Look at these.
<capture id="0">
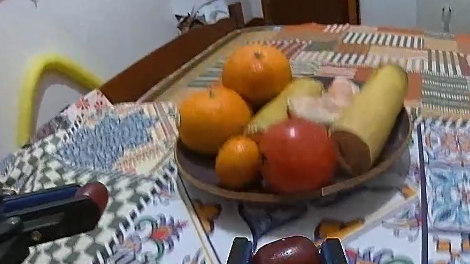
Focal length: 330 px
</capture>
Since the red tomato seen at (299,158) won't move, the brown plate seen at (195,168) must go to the right in the image to meet it.
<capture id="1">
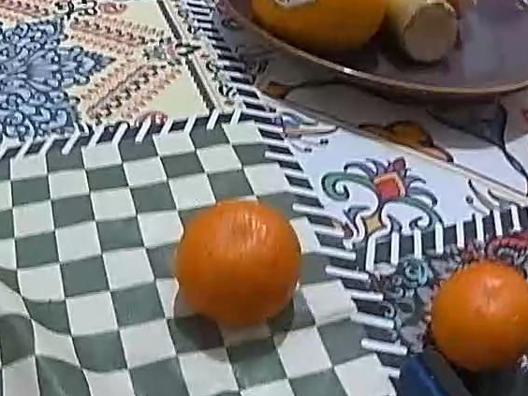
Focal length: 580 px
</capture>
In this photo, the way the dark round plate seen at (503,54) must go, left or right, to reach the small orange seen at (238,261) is left.
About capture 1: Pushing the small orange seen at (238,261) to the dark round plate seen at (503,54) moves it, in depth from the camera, farther
